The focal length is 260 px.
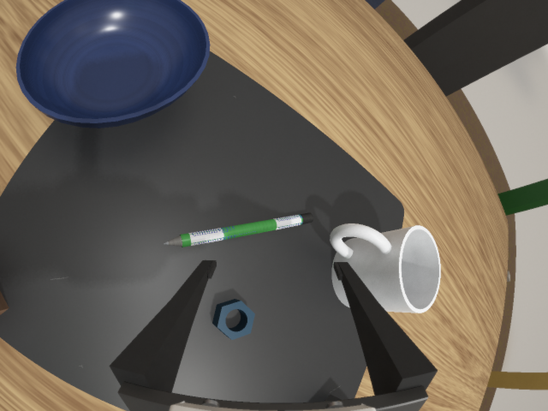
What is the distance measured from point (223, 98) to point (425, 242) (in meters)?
0.227

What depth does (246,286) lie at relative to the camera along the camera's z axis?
0.632 feet

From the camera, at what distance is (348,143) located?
28.9 centimetres

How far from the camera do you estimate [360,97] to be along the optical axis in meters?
0.330

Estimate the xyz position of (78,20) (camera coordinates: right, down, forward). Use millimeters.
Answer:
(-171, -161, 141)

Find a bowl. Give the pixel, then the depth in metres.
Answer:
(111, 60), 0.170 metres

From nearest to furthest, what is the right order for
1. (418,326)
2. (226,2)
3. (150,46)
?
(150,46) < (226,2) < (418,326)

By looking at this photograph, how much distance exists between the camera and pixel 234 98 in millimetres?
226

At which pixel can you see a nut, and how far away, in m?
[242, 324], 0.176 m

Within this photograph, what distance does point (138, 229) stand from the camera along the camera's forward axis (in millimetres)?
163

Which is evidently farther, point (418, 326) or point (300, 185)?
point (418, 326)

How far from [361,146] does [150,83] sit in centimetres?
24.2

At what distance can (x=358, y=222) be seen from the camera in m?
0.267

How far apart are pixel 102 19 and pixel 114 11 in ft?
0.043

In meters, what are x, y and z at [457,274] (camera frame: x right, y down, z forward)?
(0.328, 0.123, 0.375)

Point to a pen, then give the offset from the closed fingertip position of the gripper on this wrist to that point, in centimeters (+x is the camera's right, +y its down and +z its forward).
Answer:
(239, 230), offset (-2.6, -1.8, 3.2)

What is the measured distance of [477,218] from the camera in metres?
0.485

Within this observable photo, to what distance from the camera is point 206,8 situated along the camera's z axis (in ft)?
0.781

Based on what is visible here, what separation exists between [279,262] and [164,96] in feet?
0.529

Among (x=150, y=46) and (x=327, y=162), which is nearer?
(x=150, y=46)

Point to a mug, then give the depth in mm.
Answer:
(388, 265), 180 mm
